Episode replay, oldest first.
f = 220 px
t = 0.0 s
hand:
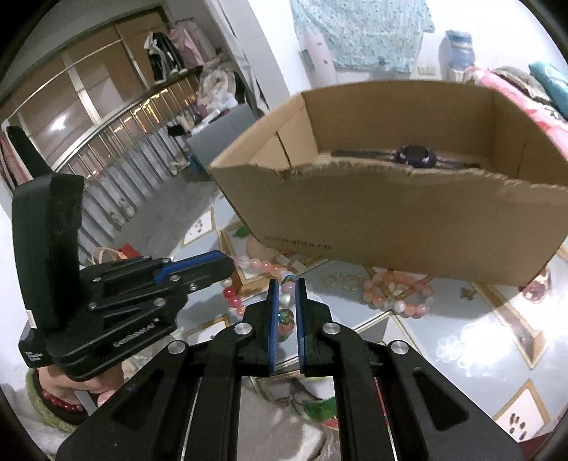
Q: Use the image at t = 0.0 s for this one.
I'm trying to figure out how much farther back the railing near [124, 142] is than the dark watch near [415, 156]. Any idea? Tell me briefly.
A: Around 146.1 centimeters deeper.
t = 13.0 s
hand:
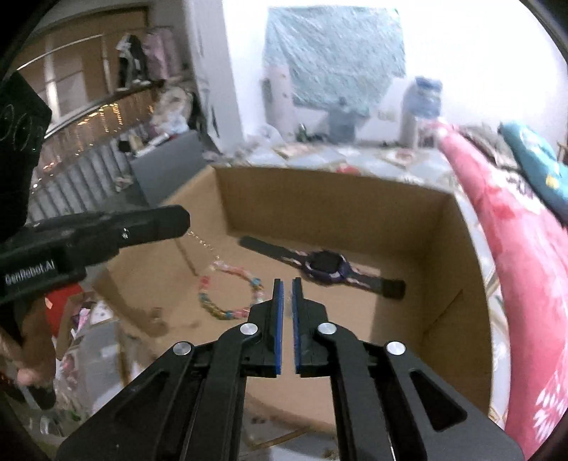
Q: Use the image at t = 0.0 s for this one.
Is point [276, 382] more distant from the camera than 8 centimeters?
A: Yes.
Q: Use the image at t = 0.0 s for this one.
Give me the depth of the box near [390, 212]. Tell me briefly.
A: About 13.4 centimeters.
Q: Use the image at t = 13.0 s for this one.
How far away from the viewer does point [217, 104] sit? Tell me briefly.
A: Around 159.6 centimeters.
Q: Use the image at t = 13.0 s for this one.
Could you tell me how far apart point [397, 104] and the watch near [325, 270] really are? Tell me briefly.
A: It's about 205.7 centimeters.
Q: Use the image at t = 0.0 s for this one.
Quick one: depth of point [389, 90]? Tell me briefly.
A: About 24.2 centimeters.
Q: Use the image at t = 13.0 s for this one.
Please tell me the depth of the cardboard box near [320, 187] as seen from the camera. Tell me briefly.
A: Looks like 24.2 centimeters.
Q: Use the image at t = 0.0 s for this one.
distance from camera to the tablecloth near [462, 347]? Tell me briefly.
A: Close to 11.3 centimeters.
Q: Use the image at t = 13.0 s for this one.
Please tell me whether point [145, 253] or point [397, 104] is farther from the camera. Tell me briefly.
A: Point [397, 104].
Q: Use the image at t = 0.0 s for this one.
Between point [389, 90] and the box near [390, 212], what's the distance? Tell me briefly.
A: It's about 23.5 centimeters.
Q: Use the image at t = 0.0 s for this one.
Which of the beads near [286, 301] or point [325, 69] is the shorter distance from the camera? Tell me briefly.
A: The beads near [286, 301], it seems.
